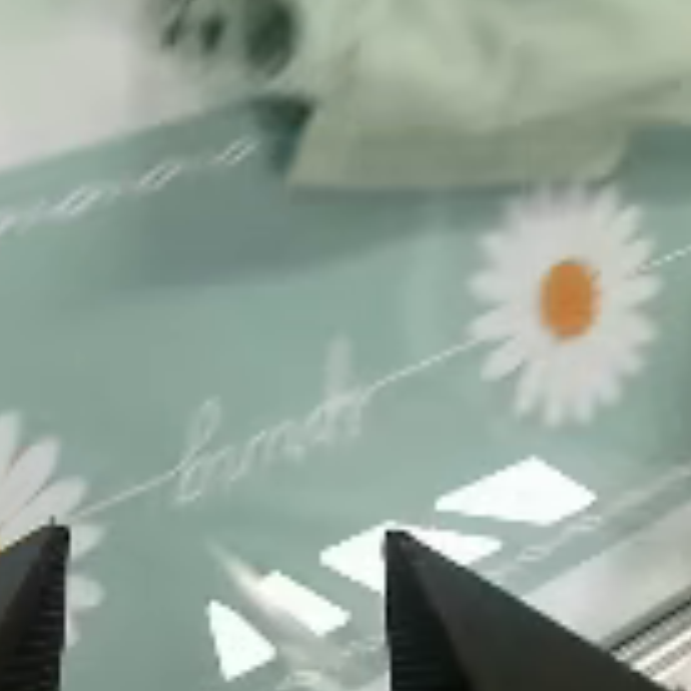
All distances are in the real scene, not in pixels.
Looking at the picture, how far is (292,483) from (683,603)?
26.0 cm

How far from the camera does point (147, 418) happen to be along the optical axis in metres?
0.445

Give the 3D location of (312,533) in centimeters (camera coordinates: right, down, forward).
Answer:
(-1.3, 7.7, 49.4)

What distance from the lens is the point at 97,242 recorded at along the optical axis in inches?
16.83

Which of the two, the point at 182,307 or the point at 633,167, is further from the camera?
the point at 633,167

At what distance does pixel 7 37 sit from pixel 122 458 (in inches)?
6.08

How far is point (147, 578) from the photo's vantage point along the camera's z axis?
0.451 meters

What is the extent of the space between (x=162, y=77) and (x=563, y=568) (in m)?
0.301

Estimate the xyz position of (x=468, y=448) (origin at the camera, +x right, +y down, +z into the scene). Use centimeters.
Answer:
(5.4, 4.6, 53.9)

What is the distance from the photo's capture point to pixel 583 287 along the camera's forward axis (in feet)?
1.880

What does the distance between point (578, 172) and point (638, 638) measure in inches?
9.30

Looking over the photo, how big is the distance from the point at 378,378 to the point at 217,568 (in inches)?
4.11

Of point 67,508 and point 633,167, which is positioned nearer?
point 67,508

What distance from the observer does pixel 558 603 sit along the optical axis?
22.93 inches

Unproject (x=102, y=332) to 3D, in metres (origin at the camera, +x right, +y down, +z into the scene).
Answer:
(-0.088, -0.005, 0.431)

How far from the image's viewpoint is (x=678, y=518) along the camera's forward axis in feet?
2.056

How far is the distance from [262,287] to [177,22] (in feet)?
0.342

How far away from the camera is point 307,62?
1.559 feet

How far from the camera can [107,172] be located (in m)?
0.428

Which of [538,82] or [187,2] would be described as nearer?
[187,2]

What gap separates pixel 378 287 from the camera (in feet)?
1.648
